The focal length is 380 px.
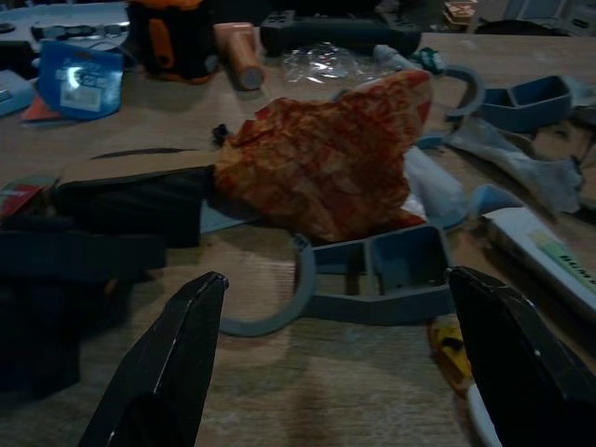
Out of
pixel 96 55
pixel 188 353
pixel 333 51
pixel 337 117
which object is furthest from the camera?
pixel 333 51

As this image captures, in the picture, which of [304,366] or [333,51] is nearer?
[304,366]

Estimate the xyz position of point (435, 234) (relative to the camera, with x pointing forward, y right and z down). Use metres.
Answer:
(0.217, 0.074, 0.007)

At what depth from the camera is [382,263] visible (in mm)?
234

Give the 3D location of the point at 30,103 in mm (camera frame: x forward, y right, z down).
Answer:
(385, -274, -119)

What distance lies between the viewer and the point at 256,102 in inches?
15.89

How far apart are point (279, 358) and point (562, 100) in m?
0.336

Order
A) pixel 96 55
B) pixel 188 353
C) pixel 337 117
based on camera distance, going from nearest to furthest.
pixel 188 353 < pixel 337 117 < pixel 96 55

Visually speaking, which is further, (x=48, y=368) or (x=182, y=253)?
(x=182, y=253)

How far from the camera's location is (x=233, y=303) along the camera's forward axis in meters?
0.229

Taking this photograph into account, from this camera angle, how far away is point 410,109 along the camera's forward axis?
0.814 feet

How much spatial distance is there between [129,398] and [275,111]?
0.868ft

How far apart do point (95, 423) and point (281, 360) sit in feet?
0.493

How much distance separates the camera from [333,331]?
0.709ft

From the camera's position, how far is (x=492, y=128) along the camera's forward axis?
0.312 meters

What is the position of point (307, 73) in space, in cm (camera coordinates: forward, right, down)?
(44.7, 0.5, -17.4)

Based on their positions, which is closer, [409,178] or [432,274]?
[432,274]

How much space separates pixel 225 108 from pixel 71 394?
29.0 centimetres

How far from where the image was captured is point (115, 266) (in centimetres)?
19.6

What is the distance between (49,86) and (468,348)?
41.0cm

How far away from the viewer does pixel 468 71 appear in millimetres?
371

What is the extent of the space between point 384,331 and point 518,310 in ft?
0.470

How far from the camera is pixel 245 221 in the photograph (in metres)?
0.274
